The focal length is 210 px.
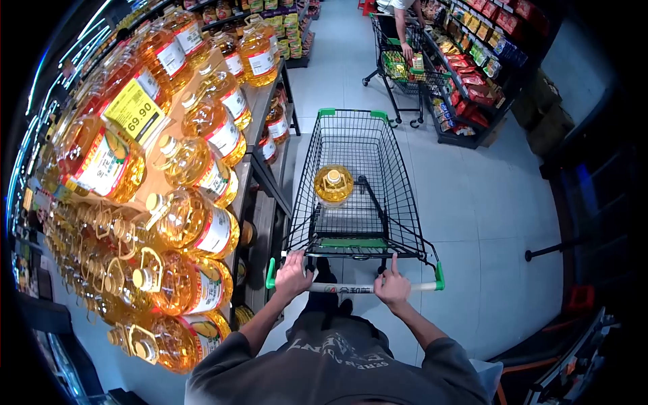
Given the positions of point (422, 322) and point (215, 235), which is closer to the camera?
point (422, 322)

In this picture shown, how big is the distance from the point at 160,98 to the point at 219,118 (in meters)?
0.27

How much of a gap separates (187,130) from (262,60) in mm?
546

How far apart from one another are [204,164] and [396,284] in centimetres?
62.6

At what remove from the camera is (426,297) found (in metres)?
1.38

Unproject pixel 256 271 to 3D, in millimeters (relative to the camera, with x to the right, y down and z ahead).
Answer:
(-361, 331, 1004)

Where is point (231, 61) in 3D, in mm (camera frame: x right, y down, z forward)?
(-491, -767, 804)

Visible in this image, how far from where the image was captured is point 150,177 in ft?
1.55

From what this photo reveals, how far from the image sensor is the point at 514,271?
135.7 centimetres

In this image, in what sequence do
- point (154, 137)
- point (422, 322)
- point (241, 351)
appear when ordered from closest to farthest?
point (241, 351) < point (422, 322) < point (154, 137)

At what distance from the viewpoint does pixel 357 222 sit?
1.13 m

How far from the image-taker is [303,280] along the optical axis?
0.52 meters

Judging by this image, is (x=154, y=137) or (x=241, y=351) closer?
(x=241, y=351)

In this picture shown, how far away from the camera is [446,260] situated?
144.2 cm

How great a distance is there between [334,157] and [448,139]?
1.34 metres

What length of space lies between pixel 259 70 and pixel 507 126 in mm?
2282

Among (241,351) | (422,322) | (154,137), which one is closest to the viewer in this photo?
(241,351)

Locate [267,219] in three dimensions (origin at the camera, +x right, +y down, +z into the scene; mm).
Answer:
(-318, 60, 1104)

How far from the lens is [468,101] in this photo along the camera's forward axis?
1286 mm

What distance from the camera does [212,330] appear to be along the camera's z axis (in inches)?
18.12

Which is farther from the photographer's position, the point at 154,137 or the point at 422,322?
the point at 154,137

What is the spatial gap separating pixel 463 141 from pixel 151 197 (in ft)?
7.88

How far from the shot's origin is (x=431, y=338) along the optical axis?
1.240 ft
